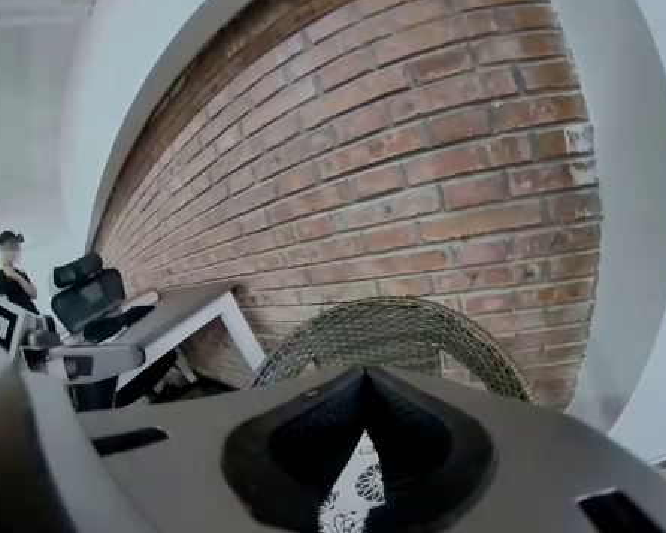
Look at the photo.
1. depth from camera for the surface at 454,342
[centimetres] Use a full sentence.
The surface at 454,342 has a depth from the camera of 35 centimetres.
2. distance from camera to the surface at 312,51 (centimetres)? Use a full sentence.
In this image, the depth of the surface at 312,51 is roughly 36 centimetres.
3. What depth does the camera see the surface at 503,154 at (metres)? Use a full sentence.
In this image, the depth of the surface at 503,154 is roughly 0.29 metres.
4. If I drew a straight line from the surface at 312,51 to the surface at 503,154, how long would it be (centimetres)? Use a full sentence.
The 3D distance between the surface at 312,51 and the surface at 503,154 comes to 43 centimetres.
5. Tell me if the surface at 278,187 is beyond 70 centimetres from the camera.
No
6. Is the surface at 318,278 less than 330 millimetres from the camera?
No
